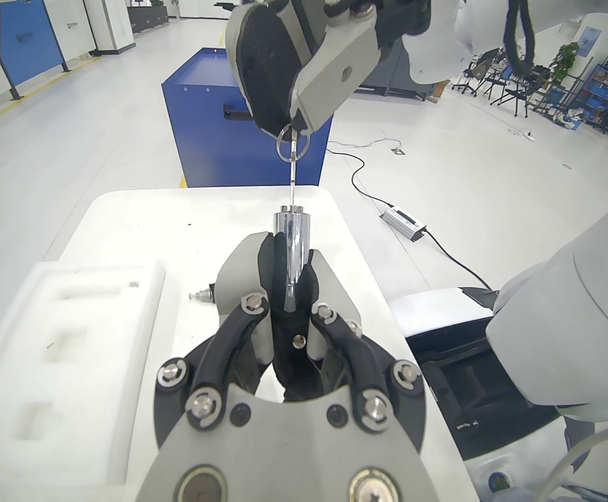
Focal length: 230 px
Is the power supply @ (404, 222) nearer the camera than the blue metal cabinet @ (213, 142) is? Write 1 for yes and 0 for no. 0
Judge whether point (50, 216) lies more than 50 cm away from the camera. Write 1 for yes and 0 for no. 1
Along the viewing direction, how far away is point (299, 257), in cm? Approximately 11 cm.
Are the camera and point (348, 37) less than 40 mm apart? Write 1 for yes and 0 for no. 0
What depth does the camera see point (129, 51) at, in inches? Approximately 179 in.
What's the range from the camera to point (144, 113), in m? Approximately 2.37 m.
